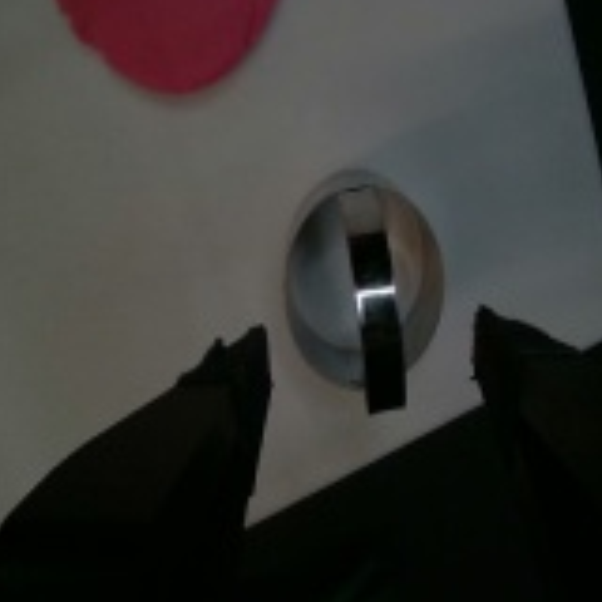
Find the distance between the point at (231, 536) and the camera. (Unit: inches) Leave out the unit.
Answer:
5
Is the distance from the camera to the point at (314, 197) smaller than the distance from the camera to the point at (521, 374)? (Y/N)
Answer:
N
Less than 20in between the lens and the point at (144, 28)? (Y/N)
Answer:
Y
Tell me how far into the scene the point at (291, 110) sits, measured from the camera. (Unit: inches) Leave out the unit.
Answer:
9
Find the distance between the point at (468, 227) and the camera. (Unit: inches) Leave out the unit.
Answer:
9
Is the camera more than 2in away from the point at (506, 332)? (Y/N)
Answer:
Y
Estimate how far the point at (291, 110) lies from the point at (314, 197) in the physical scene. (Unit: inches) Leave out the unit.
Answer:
1
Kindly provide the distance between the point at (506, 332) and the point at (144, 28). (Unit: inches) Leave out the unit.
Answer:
6
